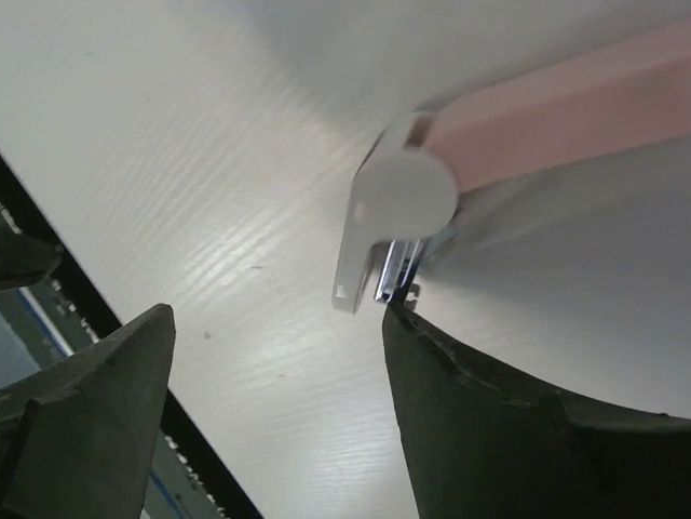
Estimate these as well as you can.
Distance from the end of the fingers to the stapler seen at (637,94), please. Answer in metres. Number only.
0.106
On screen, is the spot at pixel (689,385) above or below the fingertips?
below
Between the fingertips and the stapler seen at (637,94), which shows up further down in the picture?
the fingertips
